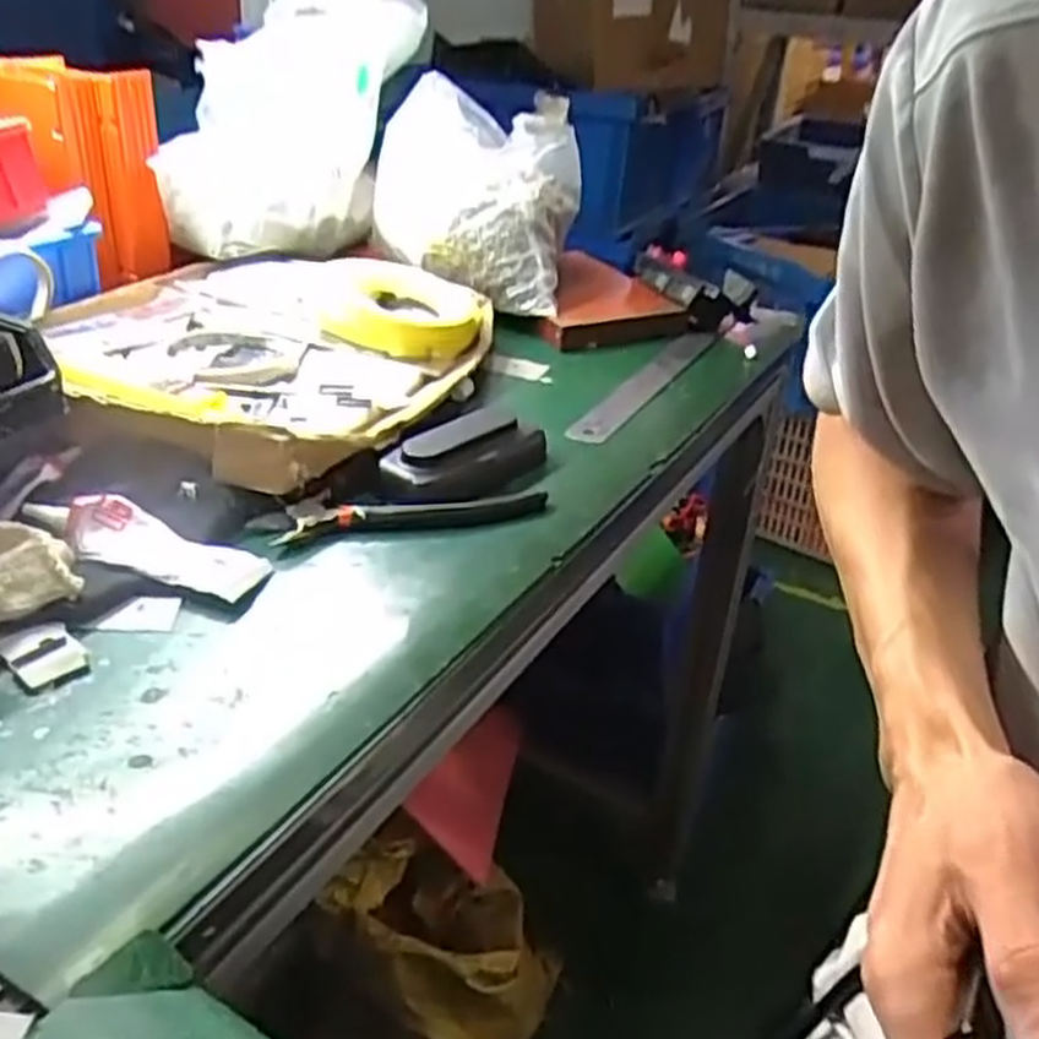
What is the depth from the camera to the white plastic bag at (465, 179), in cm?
78.8
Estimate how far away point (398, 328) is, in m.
0.664
